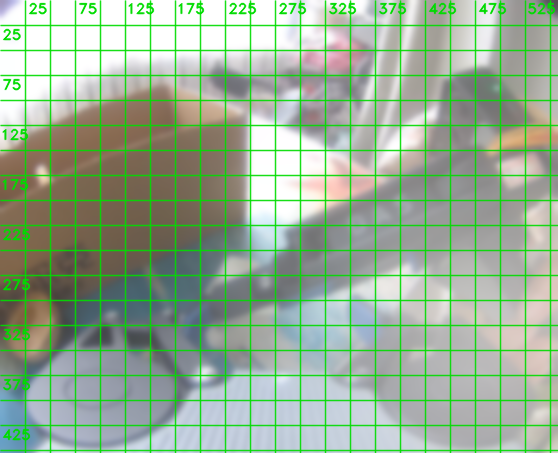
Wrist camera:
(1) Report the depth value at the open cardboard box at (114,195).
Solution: 16.4 centimetres.
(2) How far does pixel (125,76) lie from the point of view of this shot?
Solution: 117.5 centimetres.
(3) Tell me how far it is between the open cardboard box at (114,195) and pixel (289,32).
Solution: 189.4 centimetres.
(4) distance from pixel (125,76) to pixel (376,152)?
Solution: 151.3 centimetres.
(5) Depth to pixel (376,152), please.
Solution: 105.0 centimetres.
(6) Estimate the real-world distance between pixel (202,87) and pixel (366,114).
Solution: 111.2 centimetres.
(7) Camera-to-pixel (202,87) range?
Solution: 148.3 centimetres.
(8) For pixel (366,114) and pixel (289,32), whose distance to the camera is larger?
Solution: Pixel (289,32).
